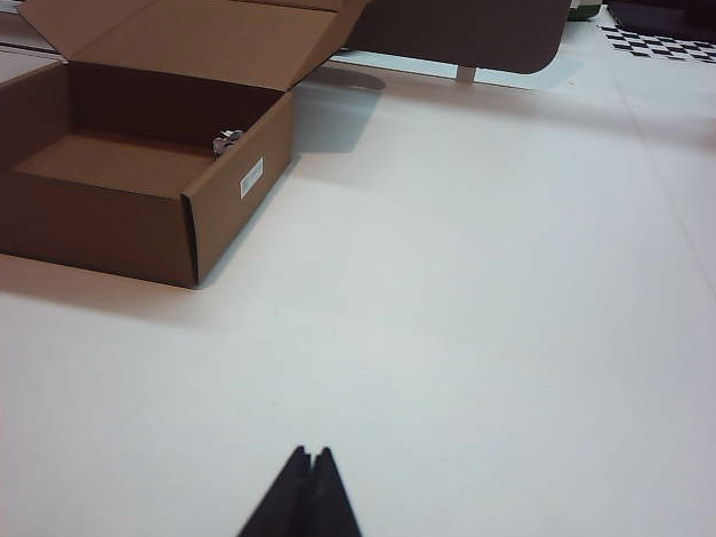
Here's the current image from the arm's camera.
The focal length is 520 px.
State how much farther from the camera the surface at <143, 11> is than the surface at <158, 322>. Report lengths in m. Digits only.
0.239
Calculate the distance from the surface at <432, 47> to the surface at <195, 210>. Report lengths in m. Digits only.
0.470
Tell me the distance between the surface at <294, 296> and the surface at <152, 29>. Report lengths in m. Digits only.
0.343
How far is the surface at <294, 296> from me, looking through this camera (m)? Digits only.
0.315
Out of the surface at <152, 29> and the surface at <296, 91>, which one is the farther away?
surface at <296, 91>
